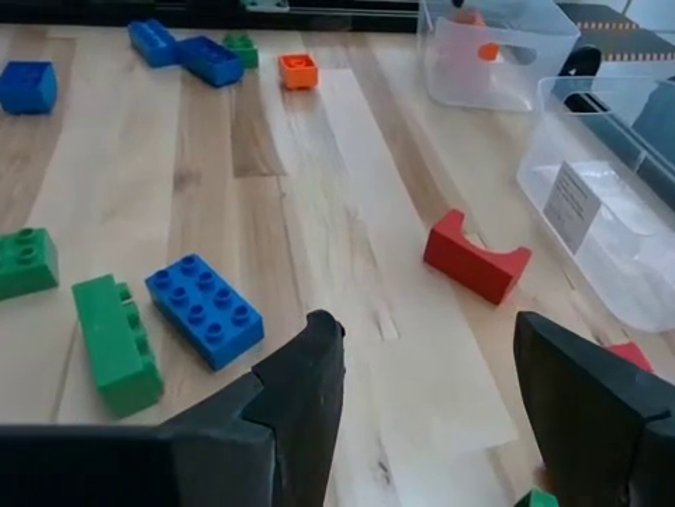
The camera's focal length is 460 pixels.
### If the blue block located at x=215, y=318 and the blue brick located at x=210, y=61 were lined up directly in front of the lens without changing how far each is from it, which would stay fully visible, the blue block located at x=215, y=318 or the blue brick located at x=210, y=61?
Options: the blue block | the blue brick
the blue block

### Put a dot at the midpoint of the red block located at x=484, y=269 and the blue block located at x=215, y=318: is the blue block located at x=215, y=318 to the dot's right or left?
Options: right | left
left

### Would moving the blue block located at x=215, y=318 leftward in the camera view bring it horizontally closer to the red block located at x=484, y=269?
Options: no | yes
no

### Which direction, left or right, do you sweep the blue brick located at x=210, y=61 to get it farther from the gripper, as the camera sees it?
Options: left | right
left

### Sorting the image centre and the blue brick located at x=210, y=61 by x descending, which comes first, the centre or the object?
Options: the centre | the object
the centre

